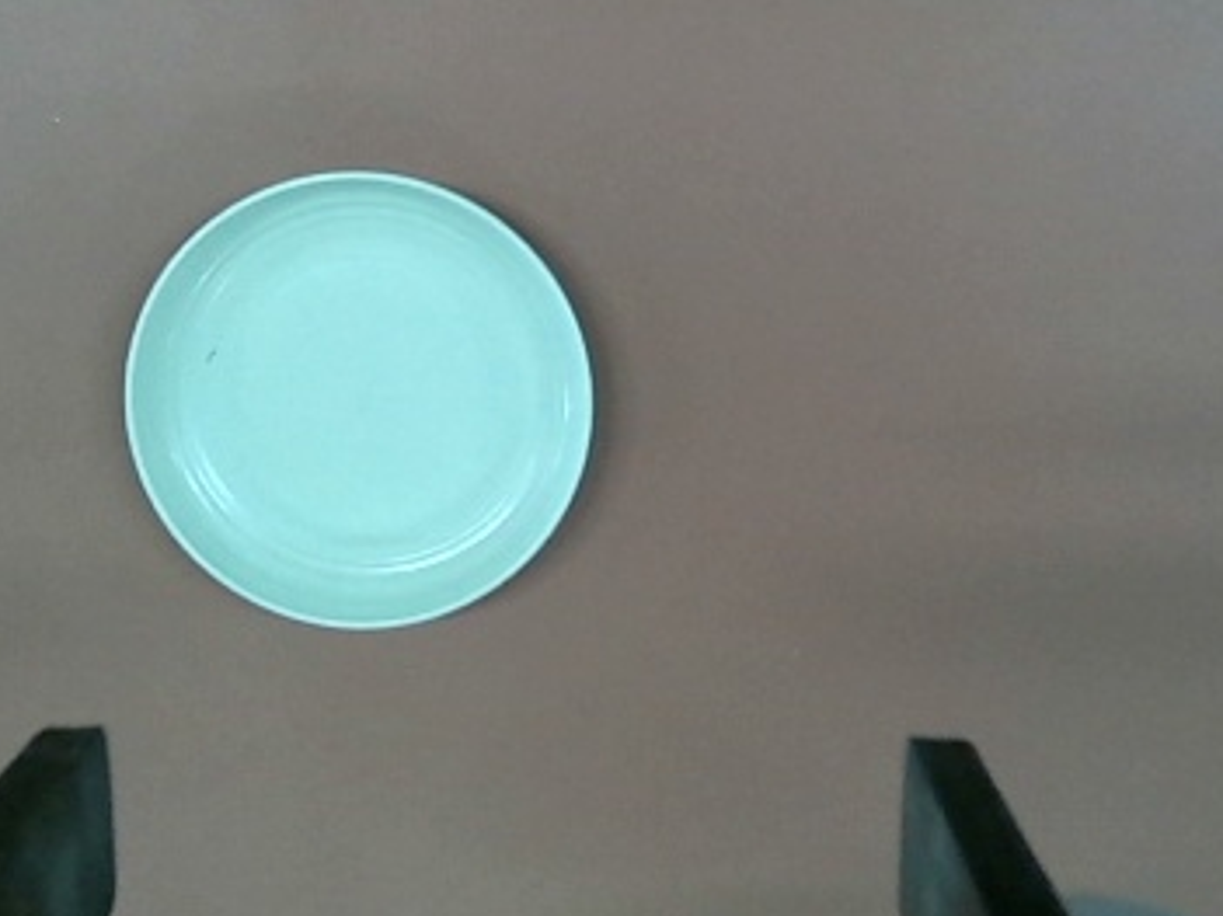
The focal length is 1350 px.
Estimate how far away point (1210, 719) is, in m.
0.617
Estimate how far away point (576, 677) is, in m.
0.615
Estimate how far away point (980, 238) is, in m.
0.590
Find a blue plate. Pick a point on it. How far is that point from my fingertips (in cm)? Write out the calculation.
Where the fingertips would meet: pixel (519, 767), depth: about 16.4 cm
Blue plate: pixel (357, 360), depth: about 59.2 cm
Forward = object depth - fingertip depth = 59.2 - 16.4 = 42.8 cm
Right of the fingertips: about -9.9 cm
Down from the fingertips: about -2.3 cm
Straight-line distance = sqrt(forward^2 + right^2 + down^2) = sqrt(42.8^2 + (-9.9)^2 + (-2.3)^2) = 44.0 cm
